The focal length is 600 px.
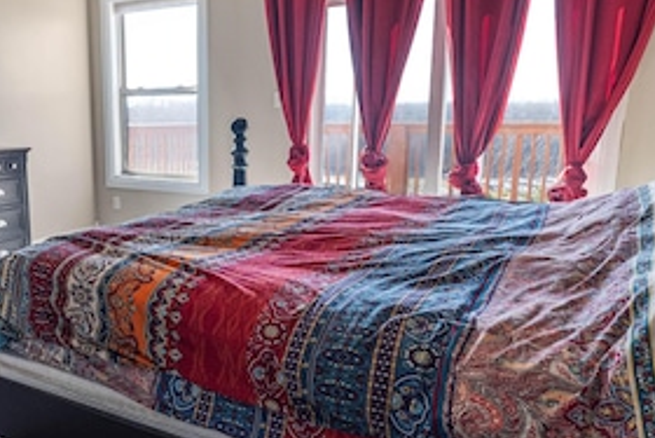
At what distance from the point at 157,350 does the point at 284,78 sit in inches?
121

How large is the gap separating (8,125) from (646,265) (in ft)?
13.8

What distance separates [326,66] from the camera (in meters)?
4.38

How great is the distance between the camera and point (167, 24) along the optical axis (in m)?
4.76

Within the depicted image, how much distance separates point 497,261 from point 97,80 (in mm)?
4247

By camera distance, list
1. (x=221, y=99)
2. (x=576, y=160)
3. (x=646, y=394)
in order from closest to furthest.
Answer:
(x=646, y=394), (x=576, y=160), (x=221, y=99)

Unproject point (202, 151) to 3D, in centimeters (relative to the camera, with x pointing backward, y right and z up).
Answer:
(-471, -103, 55)

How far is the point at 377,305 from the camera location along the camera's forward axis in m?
1.45

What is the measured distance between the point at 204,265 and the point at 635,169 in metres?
2.95

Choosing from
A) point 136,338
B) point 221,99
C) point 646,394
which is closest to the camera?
point 646,394

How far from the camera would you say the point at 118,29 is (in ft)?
16.2

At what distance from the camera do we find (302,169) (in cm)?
437

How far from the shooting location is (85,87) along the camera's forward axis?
196 inches

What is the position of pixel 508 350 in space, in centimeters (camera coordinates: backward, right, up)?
(-128, 33, -26)

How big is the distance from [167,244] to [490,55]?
2588mm

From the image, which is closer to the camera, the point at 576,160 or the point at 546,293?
the point at 546,293

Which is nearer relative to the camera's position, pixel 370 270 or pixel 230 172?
pixel 370 270

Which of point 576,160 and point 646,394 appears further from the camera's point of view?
point 576,160

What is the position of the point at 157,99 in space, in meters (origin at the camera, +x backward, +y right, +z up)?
(-4.91, -1.47, 1.02)

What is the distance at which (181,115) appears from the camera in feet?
15.9

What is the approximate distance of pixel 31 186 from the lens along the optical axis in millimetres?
4477

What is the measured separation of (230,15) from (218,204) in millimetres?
2344

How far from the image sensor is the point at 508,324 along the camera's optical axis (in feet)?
4.49
